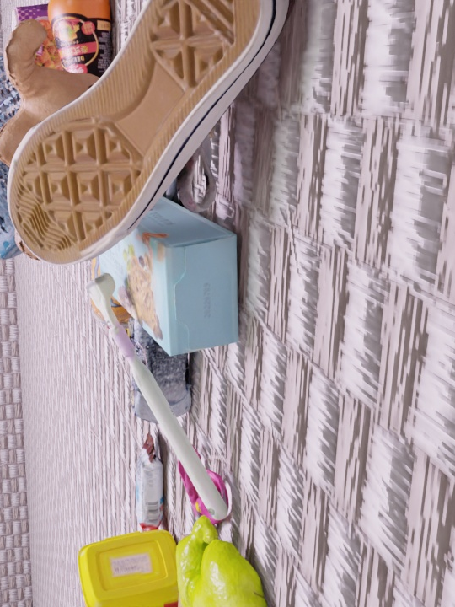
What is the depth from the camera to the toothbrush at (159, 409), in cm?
54.3
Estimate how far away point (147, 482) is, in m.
0.73
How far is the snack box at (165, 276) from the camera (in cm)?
55.7
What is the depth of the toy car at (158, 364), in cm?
61.0
